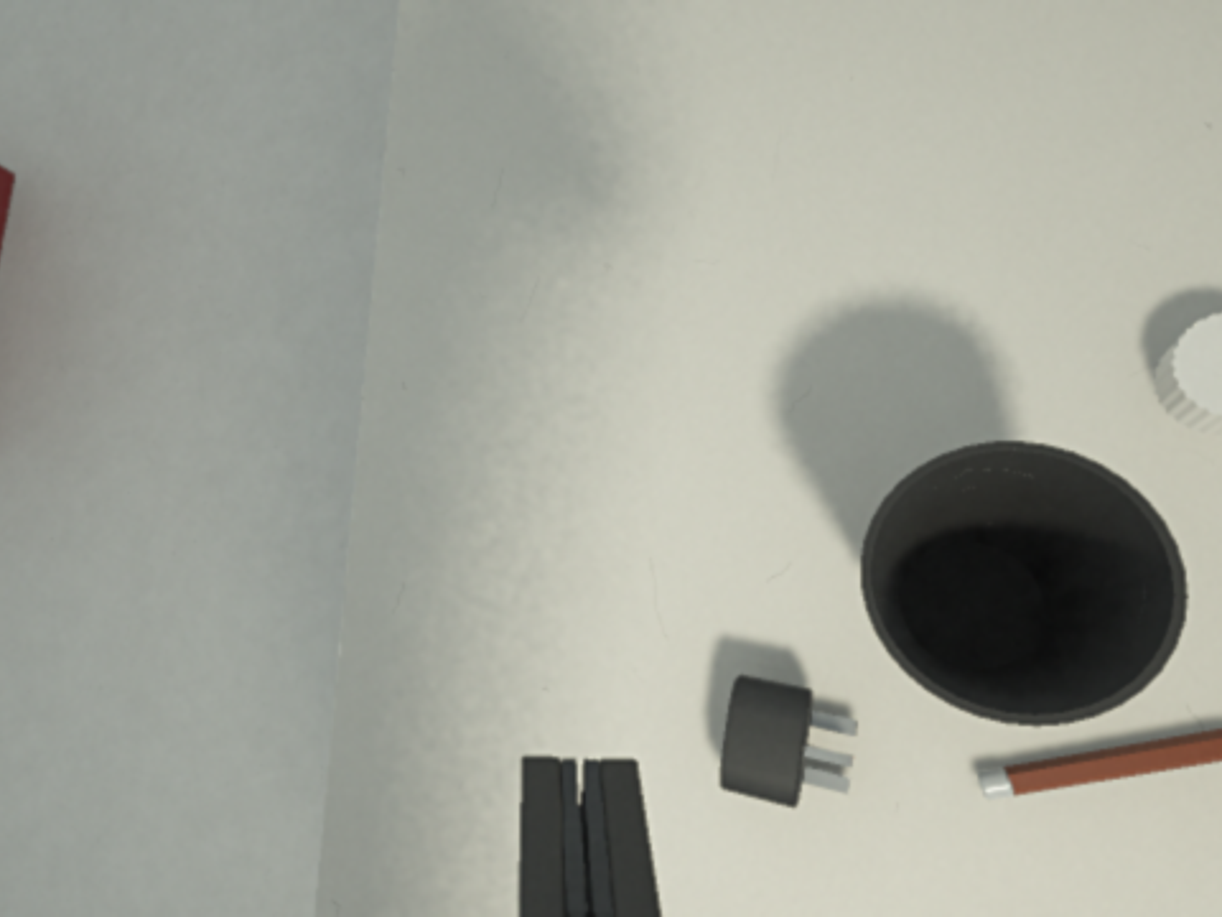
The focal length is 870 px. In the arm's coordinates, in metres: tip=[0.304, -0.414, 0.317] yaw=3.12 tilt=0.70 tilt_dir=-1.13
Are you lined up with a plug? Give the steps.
Plug: at (777, 742)
Going straight down, the gripper lands at: (766, 723)
Gap right in the picture ≈ 0.004 m
Gap up in the picture ≈ -0.007 m
Picture right, in the arm's axes = (cos(yaw), sin(yaw)) = (cos(3.12), sin(3.12)) = (-1.000, 0.022)
Picture up, in the arm's axes = (-sin(yaw), cos(yaw)) = (-0.022, -1.000)
Move = gap right · picture right + gap up · picture up = 0.004 · (-1.000, 0.022) + (-0.007) · (-0.022, -1.000) = (-0.004, 0.007) m
New position = tip + move = (0.304, -0.414) + (-0.004, 0.007) = (0.300, -0.407) m
Length of the move = √((-0.004)² + 0.007²) = 0.008 m
Lined up (within 0.02 m)? 0.008 < 0.02, so yes
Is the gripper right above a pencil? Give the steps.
Pencil: at (1123, 762)
Going straight down, the gripper lands at: (766, 723)
Gap right in the picture ≈ 0.119 m
Gap up in the picture ≈ -0.008 m
Picture right, in the arm's axes = (cos(yaw), sin(yaw)) = (cos(3.12), sin(3.12)) = (-1.000, 0.022)
Picture up, in the arm's axes = (-sin(yaw), cos(yaw)) = (-0.022, -1.000)
Move = gap right · picture right + gap up · picture up = 0.119 · (-1.000, 0.022) + (-0.008) · (-0.022, -1.000) = (-0.119, 0.011) m
New position = tip + move = (0.304, -0.414) + (-0.119, 0.011) = (0.185, -0.403) m
Length of the move = √((-0.119)² + 0.011²) = 0.120 m
Lined up (within 0.02 m)? 0.120 ≥ 0.02, so no
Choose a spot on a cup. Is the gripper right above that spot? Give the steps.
Cup: at (1024, 584)
Going straight down, the gripper lands at: (766, 723)
Gap right in the picture ≈ 0.096 m
Gap up in the picture ≈ 0.055 m
Picture right, in the arm's axes = (cos(yaw), sin(yaw)) = (cos(3.12), sin(3.12)) = (-1.000, 0.022)
Picture up, in the arm's axes = (-sin(yaw), cos(yaw)) = (-0.022, -1.000)
Move = gap right · picture right + gap up · picture up = 0.096 · (-1.000, 0.022) + 0.055 · (-0.022, -1.000) = (-0.097, -0.053) m
New position = tip + move = (0.304, -0.414) + (-0.097, -0.053) = (0.207, -0.467) m
Length of the move = √((-0.097)² + (-0.053)²) = 0.111 m
Lined up (within 0.02 m)? 0.111 ≥ 0.02, so no
